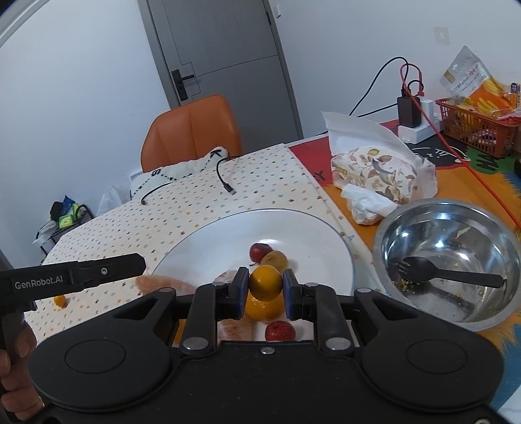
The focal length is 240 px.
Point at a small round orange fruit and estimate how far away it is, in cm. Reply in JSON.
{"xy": [265, 277], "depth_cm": 12.9}
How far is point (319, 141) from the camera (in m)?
0.565
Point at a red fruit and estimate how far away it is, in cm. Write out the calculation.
Position in the image: (259, 252)
Edge pixels: (250, 259), (266, 244)
Span in pixels = √((266 − 250)² + (259 − 244)²) = 22 px
Actual span ≈ 2.3 cm
Depth = focal length × actual span ÷ span in pixels = 240 × 2.3 ÷ 22 = 25.1 cm
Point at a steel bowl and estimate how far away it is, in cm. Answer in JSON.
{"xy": [423, 228], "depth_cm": 20.2}
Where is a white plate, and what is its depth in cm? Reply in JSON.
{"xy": [309, 234], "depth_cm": 25.1}
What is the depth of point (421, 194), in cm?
25.5
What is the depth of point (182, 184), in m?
0.556
